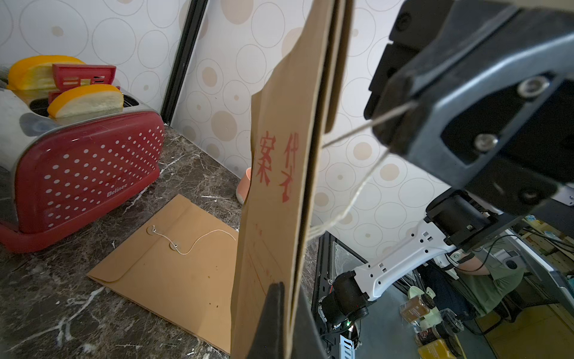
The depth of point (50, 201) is 11 in.
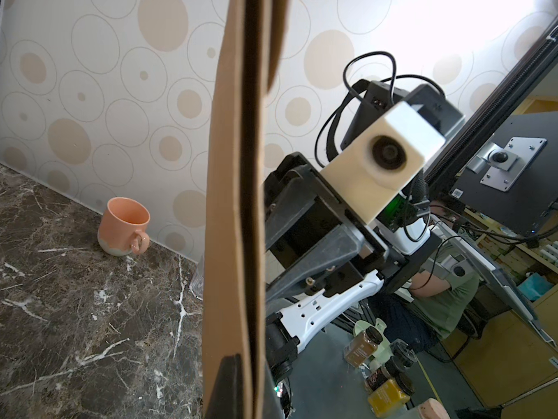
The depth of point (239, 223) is 3 in.
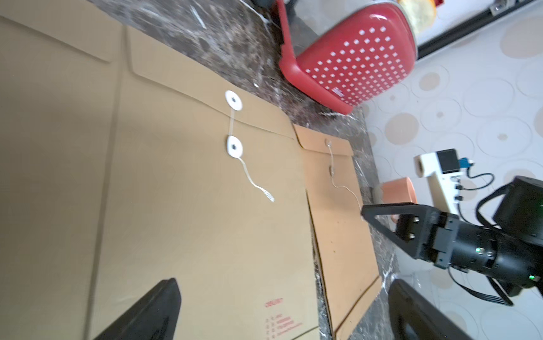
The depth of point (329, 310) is 12 in.
